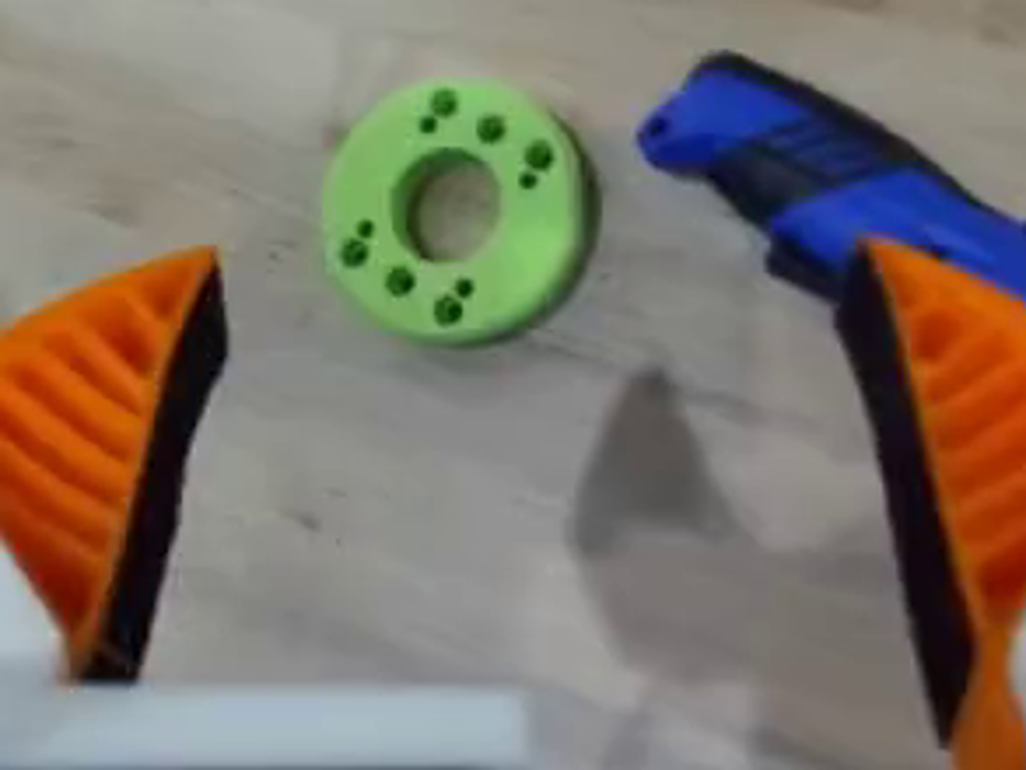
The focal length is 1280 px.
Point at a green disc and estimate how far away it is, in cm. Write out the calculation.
Location: (446, 302)
Opposite edges: (323, 213), (586, 213)
Size in the image = 586 − 323 = 263 px
True size ≈ 8.8 cm
Distance = focal length × true size / size in the image = 1280 × 8.8 / 263 = 42.8 cm
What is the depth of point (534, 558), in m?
0.40
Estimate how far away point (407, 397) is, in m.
0.43
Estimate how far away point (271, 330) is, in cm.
44.4
